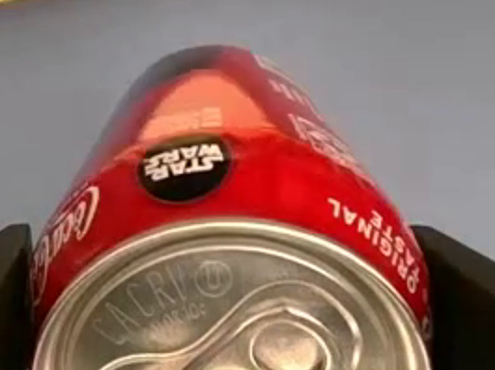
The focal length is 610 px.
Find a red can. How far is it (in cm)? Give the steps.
Position in the image: (228, 273)
Opposite edges: (32, 266), (423, 266)
Span in the image = 423 - 32 = 391 px
True span ≈ 5.4 cm
Distance from the camera = focal length * true span / span in the image = 610 * 5.4 / 391 = 8.4 cm
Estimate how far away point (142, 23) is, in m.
0.298
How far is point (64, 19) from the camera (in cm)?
28.9
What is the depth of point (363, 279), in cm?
7.5
